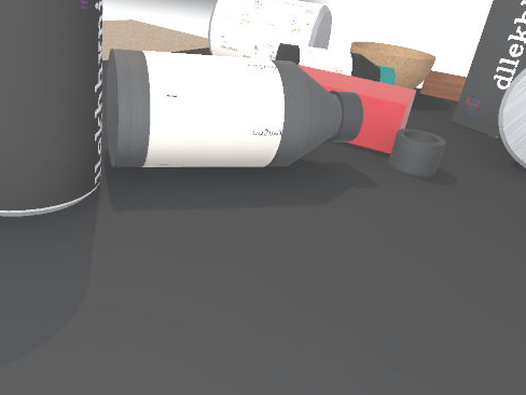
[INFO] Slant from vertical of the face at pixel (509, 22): 0 deg
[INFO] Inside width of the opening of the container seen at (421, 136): 2.2cm
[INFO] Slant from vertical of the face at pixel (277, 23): 28 deg
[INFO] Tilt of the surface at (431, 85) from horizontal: 90 deg
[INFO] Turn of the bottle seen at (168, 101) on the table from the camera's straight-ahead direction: 65 deg
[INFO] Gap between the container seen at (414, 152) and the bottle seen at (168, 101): 3.6cm
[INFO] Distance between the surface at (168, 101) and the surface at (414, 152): 16.2cm
